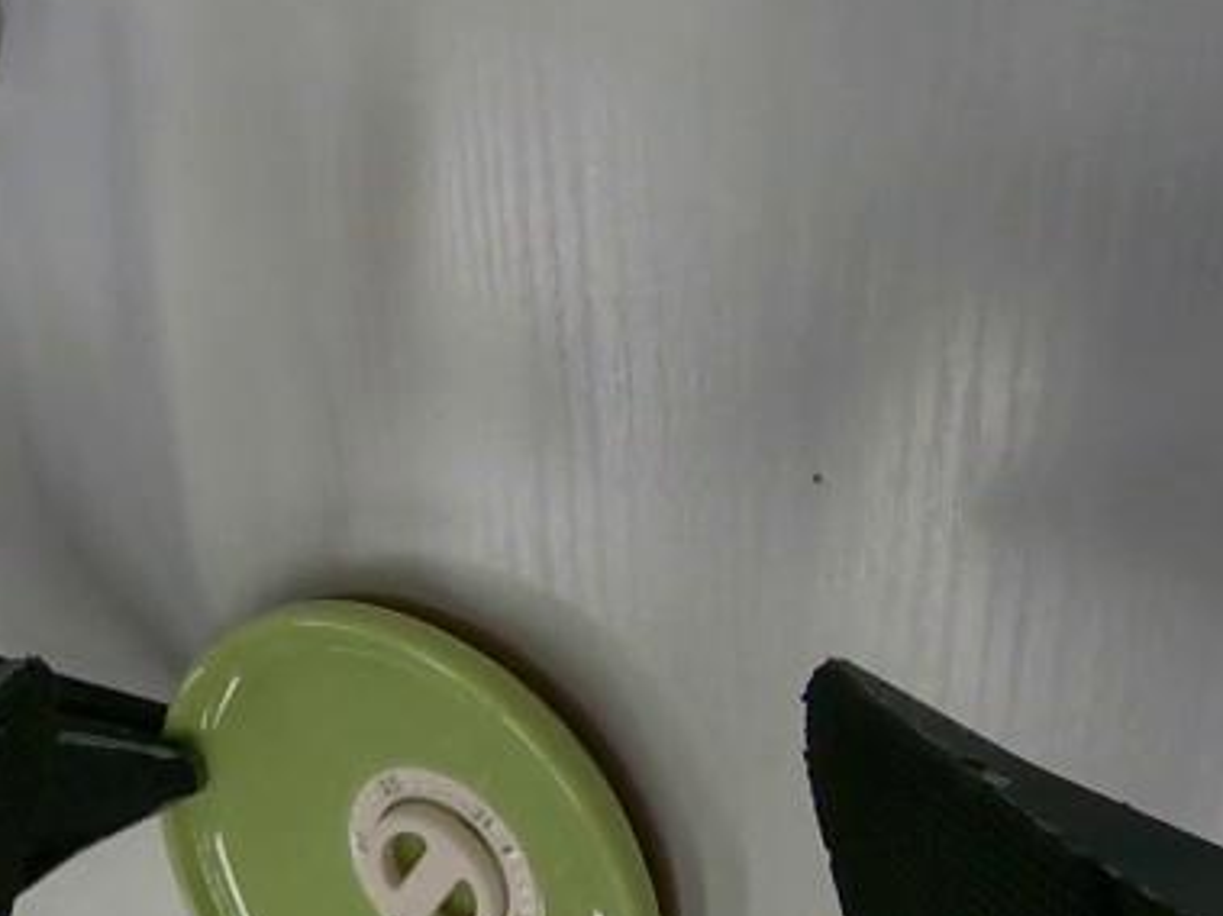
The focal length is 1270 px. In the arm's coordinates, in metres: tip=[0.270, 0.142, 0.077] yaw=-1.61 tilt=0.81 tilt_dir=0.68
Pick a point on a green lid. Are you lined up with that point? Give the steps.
Green lid: pixel (404, 859)
Going straight down, the gripper lands at: (660, 533)
Gap right in the picture ≈ -0.048 m
Gap up in the picture ≈ -0.075 m
Picture right, in the arm's axes = (cos(yaw), sin(yaw)) = (cos(-1.61), sin(-1.61)) = (-0.039, -0.999)
Picture up, in the arm's axes = (-sin(yaw), cos(yaw)) = (0.999, -0.039)
Move = gap right · picture right + gap up · picture up = -0.048 · (-0.039, -0.999) + (-0.075) · (0.999, -0.039) = (-0.073, 0.051) m
Goal = tip + move = (0.270, 0.142) + (-0.073, 0.051) = (0.197, 0.193) m
Distance to move = √((-0.073)² + 0.051²) = 0.089 m
Lined up (within 0.02 m)? 0.089 ≥ 0.02, so no
